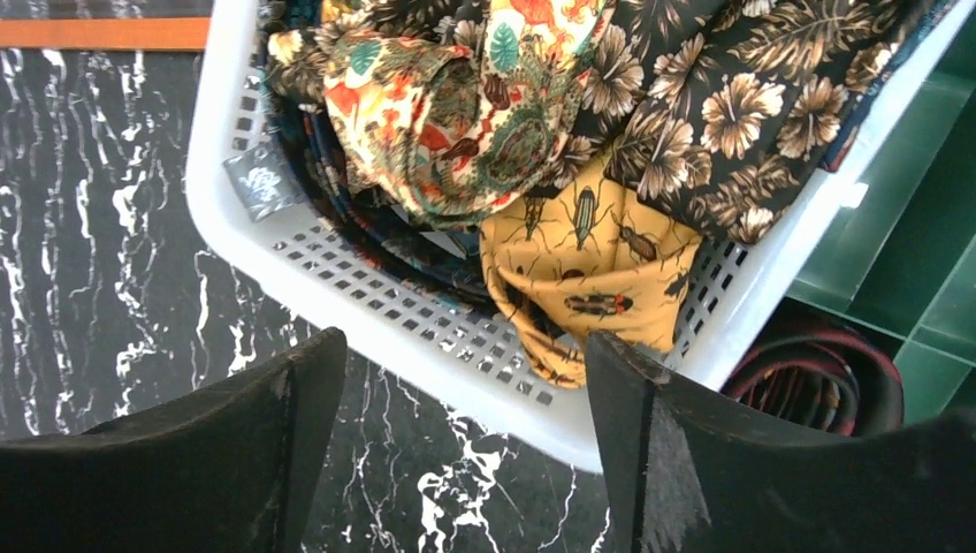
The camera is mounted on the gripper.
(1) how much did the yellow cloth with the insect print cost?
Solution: can't tell from a photo
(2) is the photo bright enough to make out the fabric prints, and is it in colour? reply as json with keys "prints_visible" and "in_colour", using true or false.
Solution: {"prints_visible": true, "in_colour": true}
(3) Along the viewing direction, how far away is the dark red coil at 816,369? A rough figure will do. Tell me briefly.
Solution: About 18cm.
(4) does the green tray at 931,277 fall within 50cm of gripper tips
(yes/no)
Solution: yes
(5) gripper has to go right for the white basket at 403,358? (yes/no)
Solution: no
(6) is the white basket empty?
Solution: no, there's fabric in it
